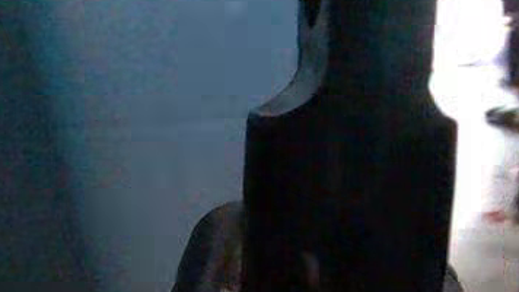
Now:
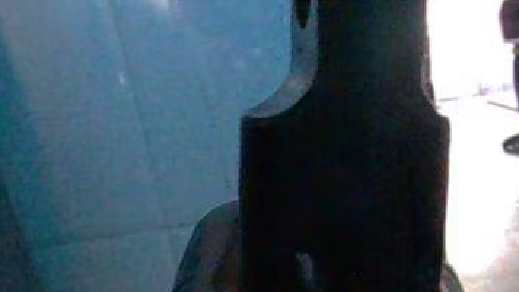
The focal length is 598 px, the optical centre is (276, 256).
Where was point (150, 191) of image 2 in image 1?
[153, 89]
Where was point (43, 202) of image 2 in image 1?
[69, 88]
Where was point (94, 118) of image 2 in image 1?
[115, 26]
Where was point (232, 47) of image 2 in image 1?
out of view
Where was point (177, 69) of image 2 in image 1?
out of view
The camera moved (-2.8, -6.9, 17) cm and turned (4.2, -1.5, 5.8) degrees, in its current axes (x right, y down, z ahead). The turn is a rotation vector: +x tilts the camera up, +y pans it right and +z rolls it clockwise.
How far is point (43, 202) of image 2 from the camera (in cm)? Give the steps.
In image 1: (69, 88)
Lens distortion: small
With the camera's turn undone = (69, 88) rotated by (-4.2, 1.5, -5.8) degrees = (76, 156)
Parallax in y = 156 - 202 = -46 px
Pixels from centre = 156 - 256 = -100 px
Depth = (focal length * move down - pixels from centre * move ahead) / parallax = (598 * (-6.9) - (-100) * 17) / (-46) = (-4126.2 - (-1700)) / (-46) = -2426.2 / (-46) = 52.7 cm
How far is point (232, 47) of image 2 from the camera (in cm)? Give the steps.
In image 1: out of view, so can't triangulate
Depth ~ 46.9 cm
